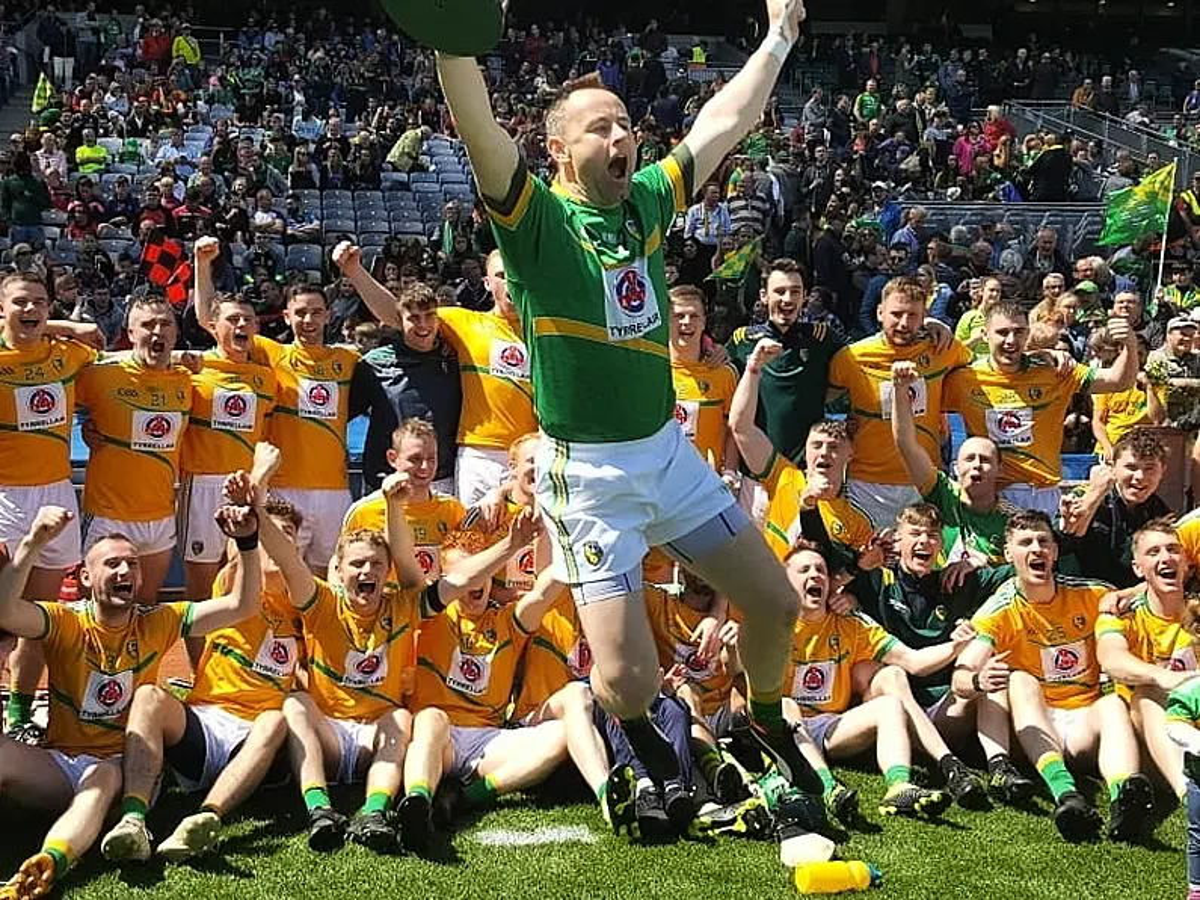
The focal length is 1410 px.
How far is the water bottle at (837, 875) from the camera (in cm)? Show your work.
Edges: (793, 881), (881, 874)
Actual size ~ 27.6 cm
Size in pixels = sqrt((881 - 793)**2 + (881 - 874)**2) = 88 px
Distance = focal length * actual size / size in pixels = 1410 * 27.6 / 88 = 442.2 cm
